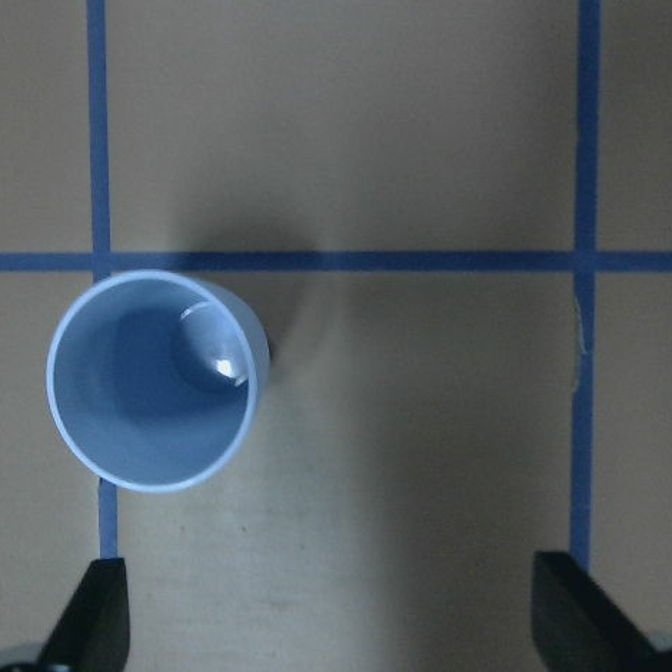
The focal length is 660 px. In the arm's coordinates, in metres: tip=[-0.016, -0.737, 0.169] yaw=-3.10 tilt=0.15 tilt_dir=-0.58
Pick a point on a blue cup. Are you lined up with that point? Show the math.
Blue cup: pixel (160, 356)
Spot straight below the gripper: (345, 435)
Offset right in the picture ≈ -0.091 m
Offset up in the picture ≈ 0.042 m
Picture right, in the arm's axes = (cos(yaw), sin(yaw)) = (cos(-3.10), sin(-3.10)) = (-0.999, -0.042)
Picture up, in the arm's axes = (-sin(yaw), cos(yaw)) = (0.042, -0.999)
Move = offset right × picture right + offset up × picture up = -0.091 × (-0.999, -0.042) + 0.042 × (0.042, -0.999) = (0.093, -0.038) m
Target = tip + move = (-0.016, -0.737) + (0.093, -0.038) = (0.077, -0.775) m
Distance to move = √(0.093² + (-0.038)²) = 0.100 m
Lined up (within 0.02 m)? 0.100 ≥ 0.02, so no
